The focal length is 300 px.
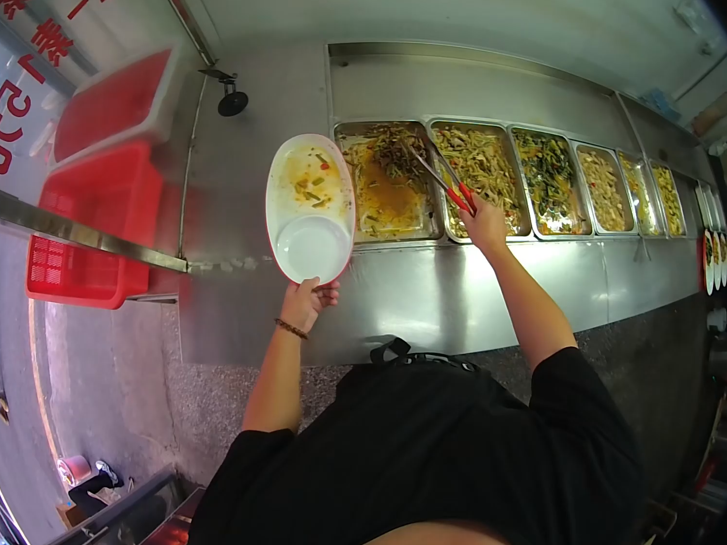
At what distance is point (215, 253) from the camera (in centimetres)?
65.1

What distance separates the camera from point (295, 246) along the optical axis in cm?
55.8

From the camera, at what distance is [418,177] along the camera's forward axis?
731mm

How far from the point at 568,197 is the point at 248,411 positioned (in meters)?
0.993

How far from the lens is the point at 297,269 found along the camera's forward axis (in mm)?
553

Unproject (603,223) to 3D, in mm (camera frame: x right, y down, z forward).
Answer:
(794, -156, 727)

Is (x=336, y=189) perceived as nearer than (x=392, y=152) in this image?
Yes

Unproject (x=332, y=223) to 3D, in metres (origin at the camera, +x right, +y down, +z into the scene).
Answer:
(-0.059, -0.094, 0.566)

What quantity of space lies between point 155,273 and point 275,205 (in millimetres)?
384

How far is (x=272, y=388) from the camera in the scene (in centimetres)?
45.3

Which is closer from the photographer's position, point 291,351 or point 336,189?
point 291,351

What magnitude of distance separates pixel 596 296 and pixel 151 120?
1.296m

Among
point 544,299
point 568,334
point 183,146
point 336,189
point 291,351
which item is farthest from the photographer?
point 183,146

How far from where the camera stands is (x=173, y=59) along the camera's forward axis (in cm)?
57.7

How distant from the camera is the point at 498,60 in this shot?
0.770m

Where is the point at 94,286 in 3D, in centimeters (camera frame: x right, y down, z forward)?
(-78.8, 4.5, 61.1)

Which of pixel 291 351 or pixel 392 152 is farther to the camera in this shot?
pixel 392 152

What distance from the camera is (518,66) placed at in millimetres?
778

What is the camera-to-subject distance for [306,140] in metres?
0.619

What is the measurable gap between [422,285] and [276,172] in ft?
1.321

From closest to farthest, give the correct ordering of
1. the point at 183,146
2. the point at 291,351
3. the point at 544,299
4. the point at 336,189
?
the point at 544,299 < the point at 291,351 < the point at 336,189 < the point at 183,146

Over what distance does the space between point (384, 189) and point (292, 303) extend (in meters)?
0.387

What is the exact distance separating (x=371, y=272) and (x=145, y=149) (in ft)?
2.047
